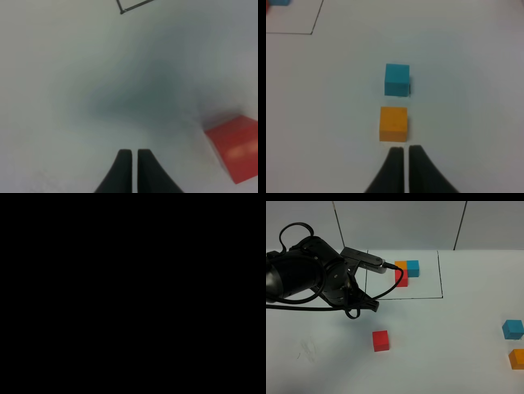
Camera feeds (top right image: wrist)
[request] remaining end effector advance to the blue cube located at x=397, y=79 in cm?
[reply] 28.5
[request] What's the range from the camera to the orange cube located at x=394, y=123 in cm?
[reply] 35.7
